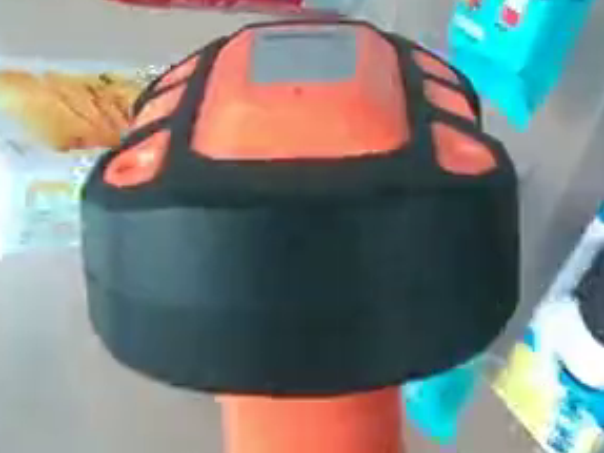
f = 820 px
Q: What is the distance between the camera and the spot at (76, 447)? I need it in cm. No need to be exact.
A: around 113 cm
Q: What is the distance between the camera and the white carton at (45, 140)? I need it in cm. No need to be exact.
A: around 32 cm
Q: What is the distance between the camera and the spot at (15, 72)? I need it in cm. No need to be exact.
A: around 36 cm
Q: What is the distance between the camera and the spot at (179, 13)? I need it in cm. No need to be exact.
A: around 81 cm
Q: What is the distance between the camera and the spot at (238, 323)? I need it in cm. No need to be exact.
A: around 9 cm
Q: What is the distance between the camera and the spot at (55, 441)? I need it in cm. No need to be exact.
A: around 120 cm
